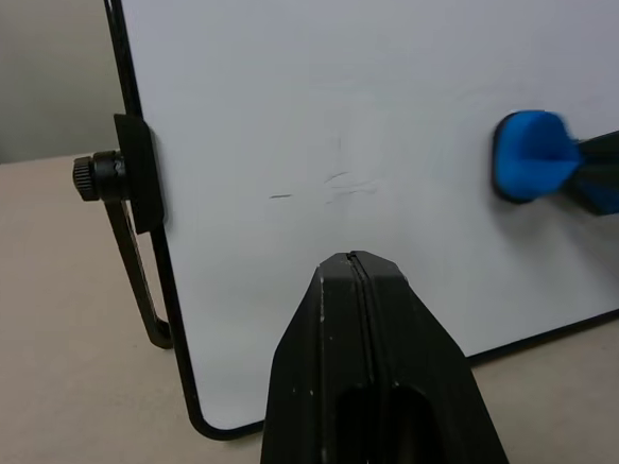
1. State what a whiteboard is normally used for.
It is used for writing or drawing with markers that can be wiped off.
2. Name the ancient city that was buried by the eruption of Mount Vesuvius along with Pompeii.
Herculaneum was buried along with Pompeii in 79 AD.
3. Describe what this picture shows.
A black gripper points toward a black-framed whiteboard with a few faint dark marks, while a blue object held by something dark touches the board on the right.
4. what is distance of the large glossy white whiteboard at (392, 103) to the camera
Tell me briefly.
About 13.7 cm.
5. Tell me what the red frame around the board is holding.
The frame around the board is black, not red, and it holds a white panel.
